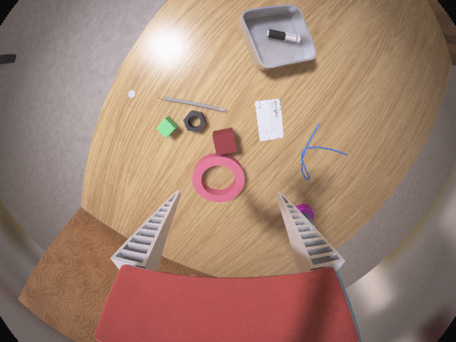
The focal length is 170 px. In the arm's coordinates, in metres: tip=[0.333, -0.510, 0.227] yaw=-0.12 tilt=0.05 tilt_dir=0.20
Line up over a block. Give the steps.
Block: pixel (224, 141)
Where the gripper would land: (225, 143)
Offset right in the image ≈ -0.001 m
Offset up in the image ≈ 0.005 m
Image right, in the arm's axes = (cos(yaw), sin(yaw)) = (cos(-0.12), sin(-0.12)) = (0.993, -0.120)
Image up, in the arm's axes = (-sin(yaw), cos(yaw)) = (0.120, 0.993)
Move = offset right × image right + offset up × image up = -0.001 × (0.993, -0.120) + 0.005 × (0.120, 0.993) = (0.000, 0.005) m
New position = tip + move = (0.333, -0.510) + (0.000, 0.005) = (0.333, -0.505) m
Distance to move = √(0.000² + 0.005²) = 0.005 m
Lined up to begin with (within 0.02 m)? 0.005 < 0.02, so yes
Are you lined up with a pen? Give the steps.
Pen: pixel (192, 103)
Where the gripper would land: (225, 143)
Offset right in the image ≈ -0.063 m
Offset up in the image ≈ 0.074 m
Image right, in the arm's axes = (cos(yaw), sin(yaw)) = (cos(-0.12), sin(-0.12)) = (0.993, -0.120)
Image up, in the arm's axes = (-sin(yaw), cos(yaw)) = (0.120, 0.993)
Move = offset right × image right + offset up × image up = -0.063 × (0.993, -0.120) + 0.074 × (0.120, 0.993) = (-0.054, 0.081) m
New position = tip + move = (0.333, -0.510) + (-0.054, 0.081) = (0.279, -0.429) m
Distance to move = √((-0.054)² + 0.081²) = 0.097 m
Lined up (within 0.02 m)? 0.097 ≥ 0.02, so no
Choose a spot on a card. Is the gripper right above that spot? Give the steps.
Card: pixel (269, 119)
Where the gripper would land: (225, 143)
Offset right in the image ≈ 0.093 m
Offset up in the image ≈ 0.042 m
Image right, in the arm's axes = (cos(yaw), sin(yaw)) = (cos(-0.12), sin(-0.12)) = (0.993, -0.120)
Image up, in the arm's axes = (-sin(yaw), cos(yaw)) = (0.120, 0.993)
Move = offset right × image right + offset up × image up = 0.093 × (0.993, -0.120) + 0.042 × (0.120, 0.993) = (0.097, 0.031) m
New position = tip + move = (0.333, -0.510) + (0.097, 0.031) = (0.430, -0.479) m
Distance to move = √(0.097² + 0.031²) = 0.102 m
Lined up (within 0.02 m)? 0.102 ≥ 0.02, so no
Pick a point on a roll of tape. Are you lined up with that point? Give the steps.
Roll of tape: pixel (214, 192)
Where the gripper would land: (225, 143)
Offset right in the image ≈ -0.025 m
Offset up in the image ≈ -0.127 m
Image right, in the arm's axes = (cos(yaw), sin(yaw)) = (cos(-0.12), sin(-0.12)) = (0.993, -0.120)
Image up, in the arm's axes = (-sin(yaw), cos(yaw)) = (0.120, 0.993)
Move = offset right × image right + offset up × image up = -0.025 × (0.993, -0.120) + (-0.127) × (0.120, 0.993) = (-0.040, -0.123) m
New position = tip + move = (0.333, -0.510) + (-0.040, -0.123) = (0.293, -0.633) m
Distance to move = √((-0.040)² + (-0.123)²) = 0.129 m
Lined up (within 0.02 m)? 0.129 ≥ 0.02, so no
